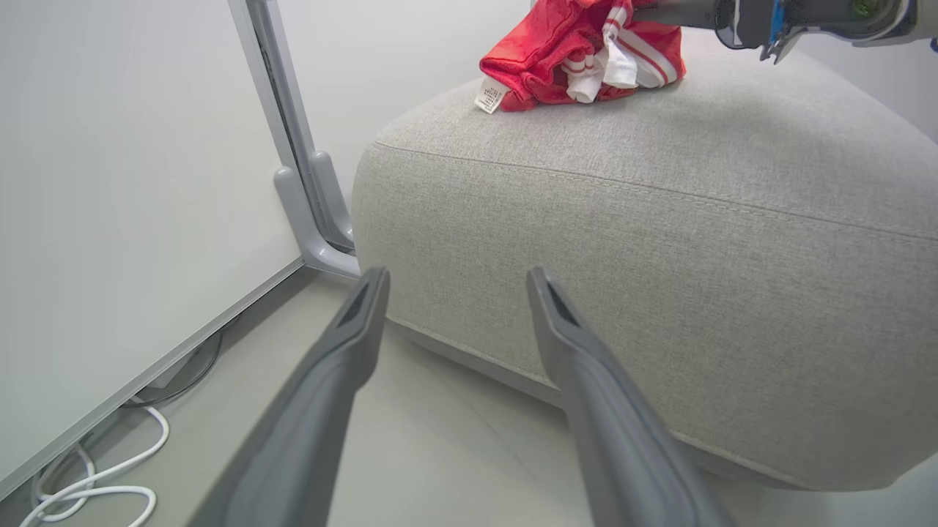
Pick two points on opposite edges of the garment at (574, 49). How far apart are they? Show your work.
True size ≈ 17.9 cm
Edges: (481, 61), (680, 37)
Size in the image = √((680 - 481)² + (61 - 37)²) = 200 px
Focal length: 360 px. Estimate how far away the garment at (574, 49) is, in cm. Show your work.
Distance = focal length · true size / size in the image = 360 · 17.9 / 200 = 32.2 cm
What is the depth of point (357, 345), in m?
0.080
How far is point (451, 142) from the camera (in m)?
0.334
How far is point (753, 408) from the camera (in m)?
0.259
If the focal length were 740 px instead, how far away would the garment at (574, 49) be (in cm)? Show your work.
Distance = focal length · true size / size in the image = 740 · 17.9 / 200 = 66.2 cm
